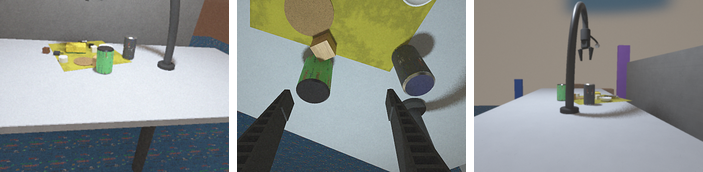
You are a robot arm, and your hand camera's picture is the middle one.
From the lens, the can @ (315, 80) is about 34.6 cm away.
The coaster @ (309, 15) is at a depth of 36.2 cm.
In camera coordinates, the block @ (323, 47) has a depth of 37.0 cm.
Along the camera's viewing axis, the spot at (284, 29) is 38.4 cm out.
The distance from the camera to the spot at (268, 104) is 54.4 cm.
The spot at (389, 28) lies at roughly 38.9 cm from the camera.
Going straight from the can @ (315, 80) to the spot at (389, 28) covers 20.8 cm.
